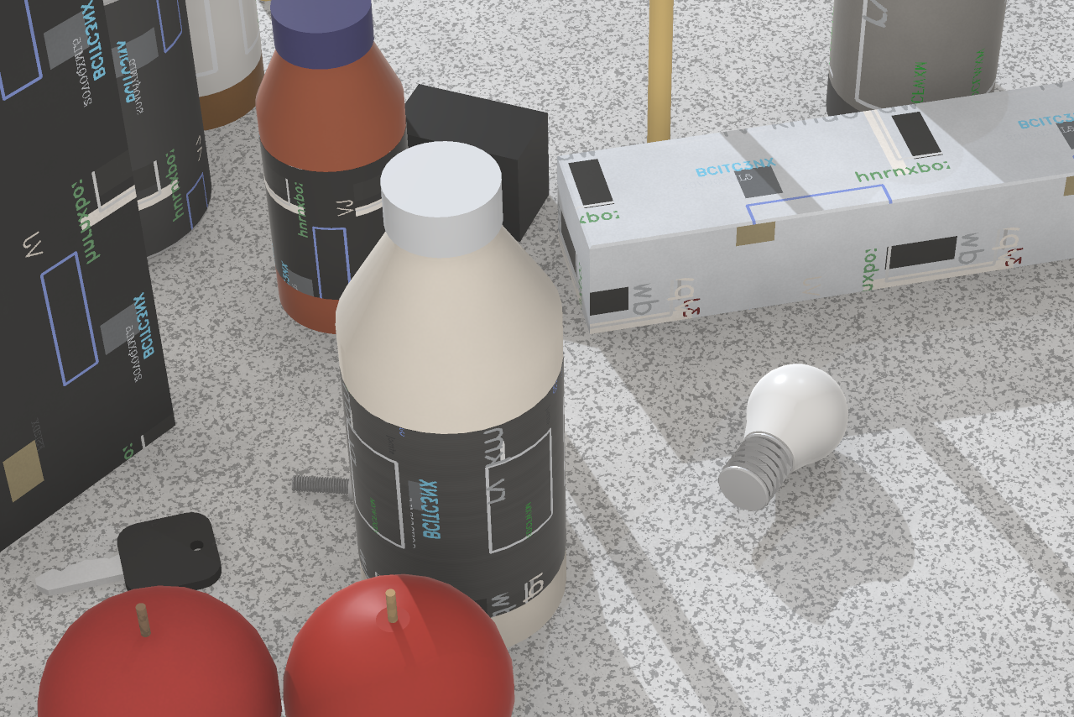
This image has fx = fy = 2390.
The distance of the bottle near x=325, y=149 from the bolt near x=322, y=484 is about four inches.
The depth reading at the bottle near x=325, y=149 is twenty-eight inches.
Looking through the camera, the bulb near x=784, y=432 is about twenty-seven inches away.
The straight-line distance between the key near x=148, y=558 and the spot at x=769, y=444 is seven inches.
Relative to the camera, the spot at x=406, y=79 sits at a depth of thirty-four inches.
